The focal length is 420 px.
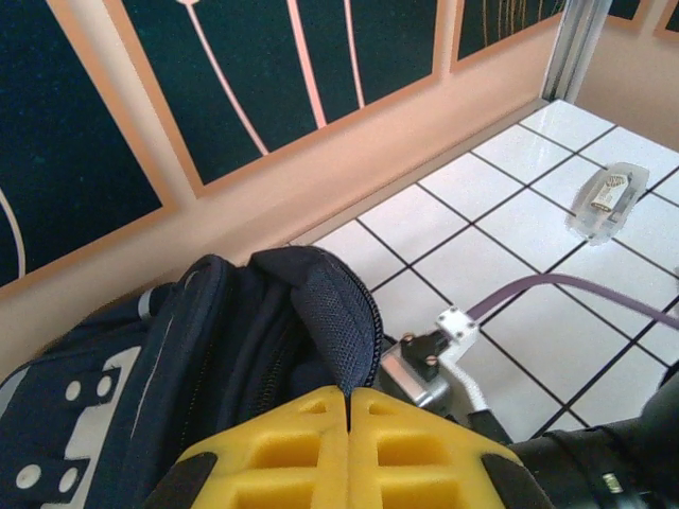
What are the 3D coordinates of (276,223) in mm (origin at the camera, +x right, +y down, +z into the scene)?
(-72, -40, 497)

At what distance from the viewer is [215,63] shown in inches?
13.77

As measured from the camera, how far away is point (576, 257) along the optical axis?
0.456 m

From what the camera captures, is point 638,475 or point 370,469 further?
point 638,475

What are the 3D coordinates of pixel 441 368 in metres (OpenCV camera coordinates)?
(0.056, 0.060, 0.226)

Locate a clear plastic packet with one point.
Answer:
(605, 200)

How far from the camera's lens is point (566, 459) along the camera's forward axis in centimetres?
18.1

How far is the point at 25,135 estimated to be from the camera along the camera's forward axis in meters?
0.301

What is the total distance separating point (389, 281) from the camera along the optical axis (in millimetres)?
459

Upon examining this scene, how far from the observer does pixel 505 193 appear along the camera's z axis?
527 mm

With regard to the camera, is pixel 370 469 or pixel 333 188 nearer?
pixel 370 469

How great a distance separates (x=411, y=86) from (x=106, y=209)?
0.358 metres

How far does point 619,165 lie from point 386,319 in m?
0.360

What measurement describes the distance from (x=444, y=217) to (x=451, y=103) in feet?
0.548

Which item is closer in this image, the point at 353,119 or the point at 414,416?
the point at 414,416

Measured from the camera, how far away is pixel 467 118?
598mm

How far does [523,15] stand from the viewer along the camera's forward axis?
54.4 cm

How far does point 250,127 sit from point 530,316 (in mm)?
333
